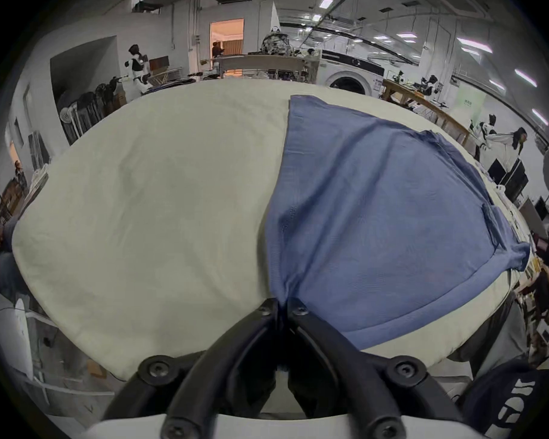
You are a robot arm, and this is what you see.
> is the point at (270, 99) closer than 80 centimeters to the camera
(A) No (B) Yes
B
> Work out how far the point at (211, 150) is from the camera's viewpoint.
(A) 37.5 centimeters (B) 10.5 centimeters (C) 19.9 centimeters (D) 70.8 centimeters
C
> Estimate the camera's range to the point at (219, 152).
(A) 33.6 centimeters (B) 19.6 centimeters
B
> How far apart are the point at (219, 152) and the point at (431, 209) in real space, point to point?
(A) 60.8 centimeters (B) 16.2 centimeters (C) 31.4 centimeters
C
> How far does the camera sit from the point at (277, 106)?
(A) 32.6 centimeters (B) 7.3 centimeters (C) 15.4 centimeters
A
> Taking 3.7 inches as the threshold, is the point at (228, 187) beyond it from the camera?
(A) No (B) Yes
B
